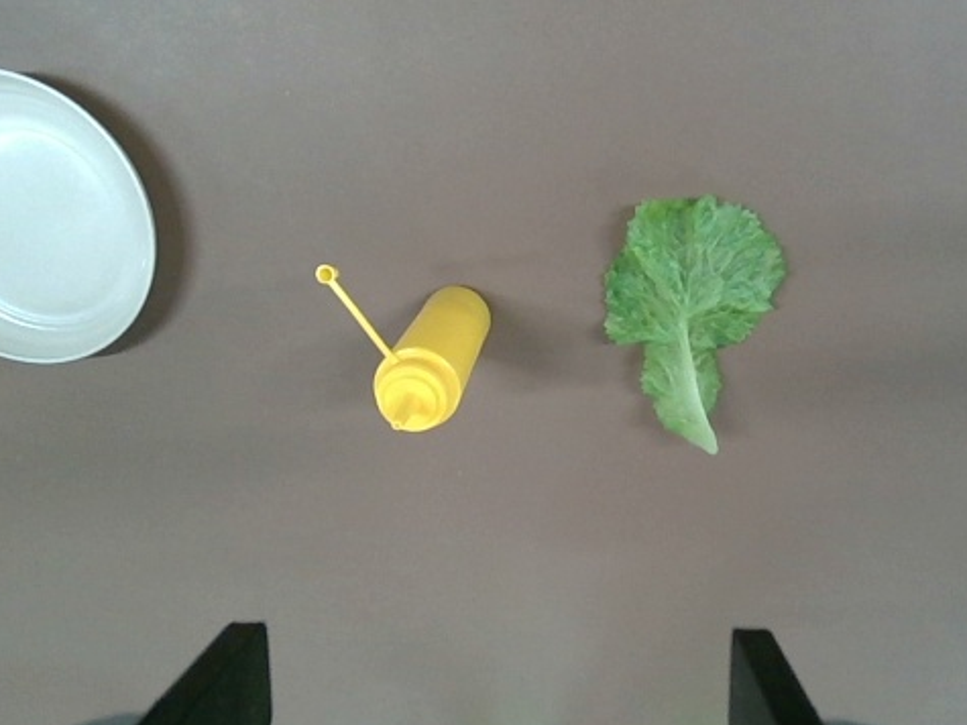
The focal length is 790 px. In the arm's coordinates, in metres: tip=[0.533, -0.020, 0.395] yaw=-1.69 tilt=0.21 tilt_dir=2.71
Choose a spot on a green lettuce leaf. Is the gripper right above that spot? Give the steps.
Green lettuce leaf: pixel (691, 284)
Going straight down, the gripper lands at: (573, 268)
Gap right in the picture ≈ 0.078 m
Gap up in the picture ≈ -0.006 m
Picture right, in the arm's axes = (cos(yaw), sin(yaw)) = (cos(-1.69), sin(-1.69)) = (-0.119, -0.993)
Picture up, in the arm's axes = (-sin(yaw), cos(yaw)) = (0.993, -0.119)
Move = gap right × picture right + gap up × picture up = 0.078 × (-0.119, -0.993) + (-0.006) × (0.993, -0.119) = (-0.015, -0.077) m
New position = tip + move = (0.533, -0.020) + (-0.015, -0.077) = (0.518, -0.097) m
Length of the move = √((-0.015)² + (-0.077)²) = 0.078 m
Lined up (within 0.02 m)? 0.078 ≥ 0.02, so no
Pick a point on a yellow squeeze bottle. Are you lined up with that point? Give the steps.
Yellow squeeze bottle: pixel (420, 381)
Going straight down, the gripper lands at: (573, 268)
Gap right in the picture ≈ -0.074 m
Gap up in the picture ≈ -0.029 m
Picture right, in the arm's axes = (cos(yaw), sin(yaw)) = (cos(-1.69), sin(-1.69)) = (-0.119, -0.993)
Picture up, in the arm's axes = (-sin(yaw), cos(yaw)) = (0.993, -0.119)
Move = gap right × picture right + gap up × picture up = -0.074 × (-0.119, -0.993) + (-0.029) × (0.993, -0.119) = (-0.020, 0.077) m
New position = tip + move = (0.533, -0.020) + (-0.020, 0.077) = (0.513, 0.057) m
Length of the move = √((-0.020)² + 0.077²) = 0.080 m
Lined up (within 0.02 m)? 0.080 ≥ 0.02, so no
